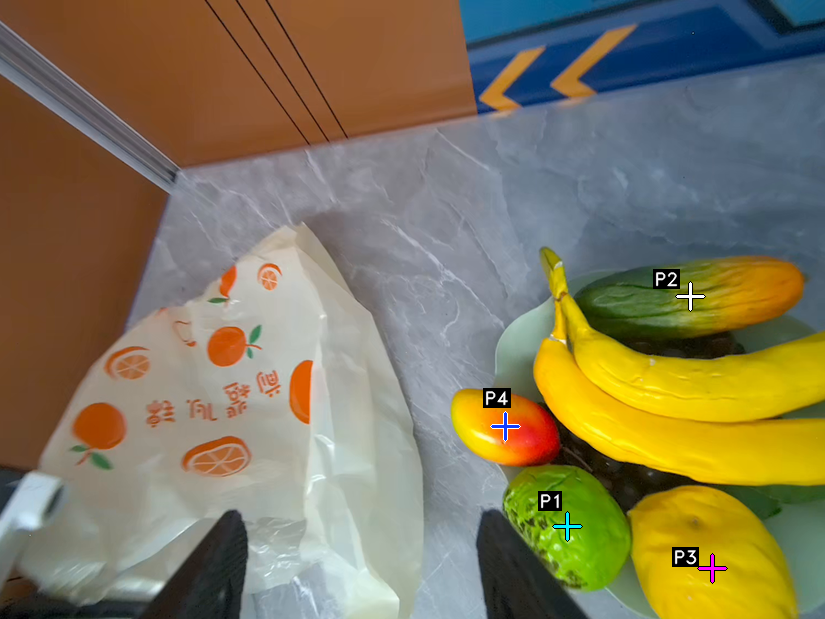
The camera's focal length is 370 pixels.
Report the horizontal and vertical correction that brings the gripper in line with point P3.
I'd say 17.5 cm to the right and 10.2 cm down.
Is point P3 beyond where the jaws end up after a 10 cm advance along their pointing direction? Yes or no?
No
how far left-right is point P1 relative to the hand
About 11.8 cm to the right, I think.
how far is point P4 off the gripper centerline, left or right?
9.9 cm to the right, roughly.
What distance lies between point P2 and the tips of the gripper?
26.8 cm away.
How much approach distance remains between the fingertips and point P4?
Roughly 14.8 cm.
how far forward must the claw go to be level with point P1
Something like 8.5 cm.
